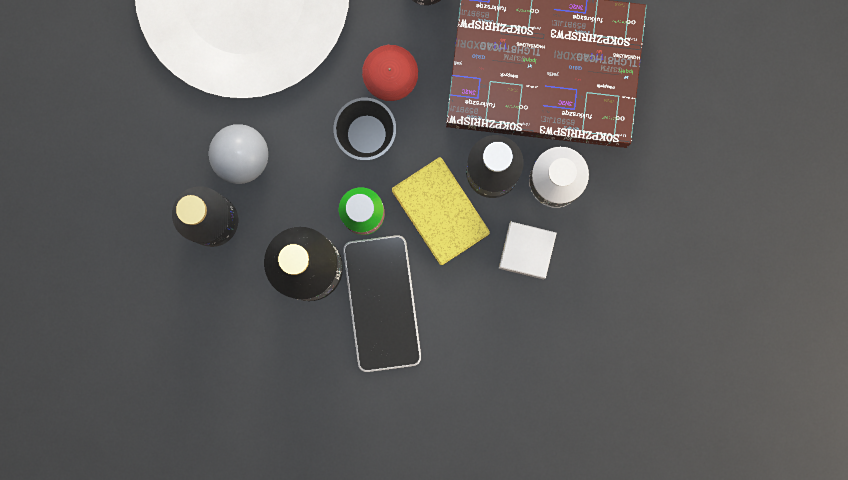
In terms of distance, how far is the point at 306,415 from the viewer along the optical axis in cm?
265.5

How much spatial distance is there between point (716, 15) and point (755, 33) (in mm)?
49

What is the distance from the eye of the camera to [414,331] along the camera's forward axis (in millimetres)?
2650

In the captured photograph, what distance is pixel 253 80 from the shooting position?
2.655m

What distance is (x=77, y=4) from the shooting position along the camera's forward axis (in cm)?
267.5

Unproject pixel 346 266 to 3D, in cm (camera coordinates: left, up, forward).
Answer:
(8.7, -3.0, 265.3)

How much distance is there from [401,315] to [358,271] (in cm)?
6.9

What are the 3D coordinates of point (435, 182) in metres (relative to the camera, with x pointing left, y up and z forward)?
(-0.013, 0.064, 2.636)

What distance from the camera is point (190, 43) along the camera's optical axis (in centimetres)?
266.4

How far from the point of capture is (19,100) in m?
2.671

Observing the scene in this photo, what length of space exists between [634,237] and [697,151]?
121 mm

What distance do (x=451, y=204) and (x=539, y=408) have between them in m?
0.251

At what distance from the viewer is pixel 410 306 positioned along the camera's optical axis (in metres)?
2.651

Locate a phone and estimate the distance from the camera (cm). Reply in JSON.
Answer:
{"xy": [382, 303], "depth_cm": 265.1}

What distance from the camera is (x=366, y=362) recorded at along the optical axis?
2.649 metres
